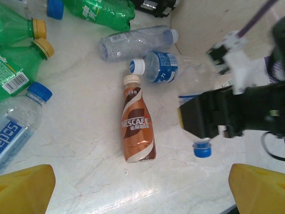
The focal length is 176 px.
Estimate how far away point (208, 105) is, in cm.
23.0
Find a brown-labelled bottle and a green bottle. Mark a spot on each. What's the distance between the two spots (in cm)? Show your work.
Brown-labelled bottle: at (139, 129), depth ≈ 30.1 cm
Green bottle: at (100, 11), depth ≈ 31.0 cm
Offset across the image ≈ 22.1 cm
Depth offset = 31.0 − 30.1 = 0.9 cm
Straight-line distance = √(offset across the image² + depth offset²) = √(22.1² + 0.9²) = 22.1 cm
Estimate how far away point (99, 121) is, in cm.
32.9
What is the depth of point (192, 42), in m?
0.402
